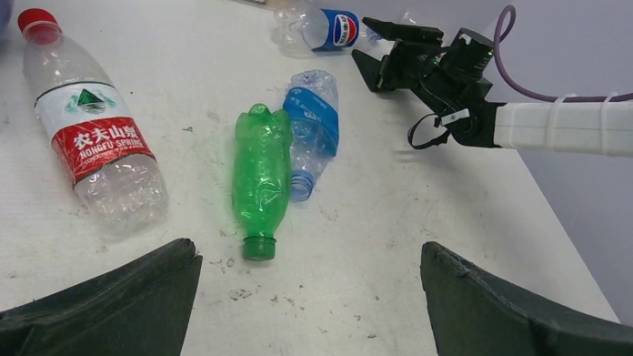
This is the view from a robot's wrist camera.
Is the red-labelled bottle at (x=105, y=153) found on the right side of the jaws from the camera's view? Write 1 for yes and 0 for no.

0

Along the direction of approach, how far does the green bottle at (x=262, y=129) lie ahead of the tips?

0.230 meters in the pointing direction.

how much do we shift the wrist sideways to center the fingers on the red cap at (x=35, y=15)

I'd say 0.262 meters left.

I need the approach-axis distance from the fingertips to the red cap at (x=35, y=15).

Approximately 0.277 meters.

